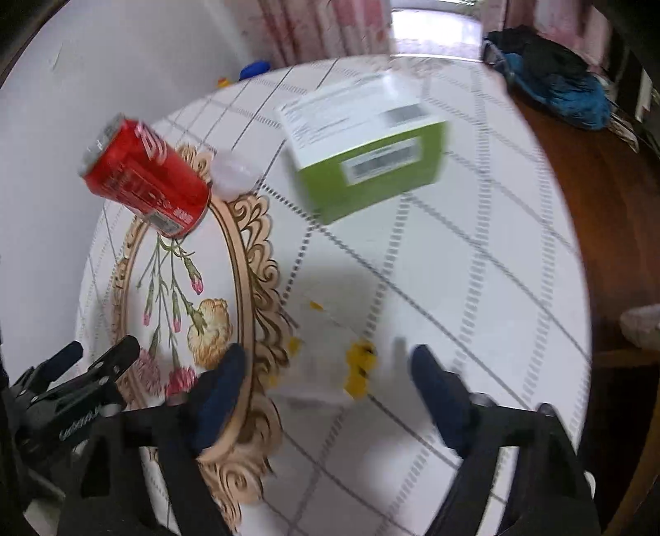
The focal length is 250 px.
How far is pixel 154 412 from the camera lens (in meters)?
0.06

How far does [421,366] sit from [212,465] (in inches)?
6.75

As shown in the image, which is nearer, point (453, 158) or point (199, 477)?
point (199, 477)

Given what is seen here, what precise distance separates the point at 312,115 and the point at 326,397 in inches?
6.48

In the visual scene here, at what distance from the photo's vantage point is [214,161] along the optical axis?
0.17 meters

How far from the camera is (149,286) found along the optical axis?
0.20 metres

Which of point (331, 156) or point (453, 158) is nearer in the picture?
point (331, 156)

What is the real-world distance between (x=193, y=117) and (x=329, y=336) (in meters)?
0.34

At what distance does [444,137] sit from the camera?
0.381ft

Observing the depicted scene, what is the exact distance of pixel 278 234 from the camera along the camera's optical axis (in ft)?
0.58

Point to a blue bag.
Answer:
(553, 86)

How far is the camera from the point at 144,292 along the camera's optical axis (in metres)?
0.20

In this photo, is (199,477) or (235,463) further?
(235,463)

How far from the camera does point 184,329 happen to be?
0.17 m

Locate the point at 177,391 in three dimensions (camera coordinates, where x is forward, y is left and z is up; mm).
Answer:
(161, 118, -89)

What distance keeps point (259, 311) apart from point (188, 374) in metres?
0.08

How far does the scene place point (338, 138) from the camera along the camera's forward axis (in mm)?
114

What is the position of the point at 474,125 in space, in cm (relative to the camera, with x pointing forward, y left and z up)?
(16.7, -13.0, 13.6)
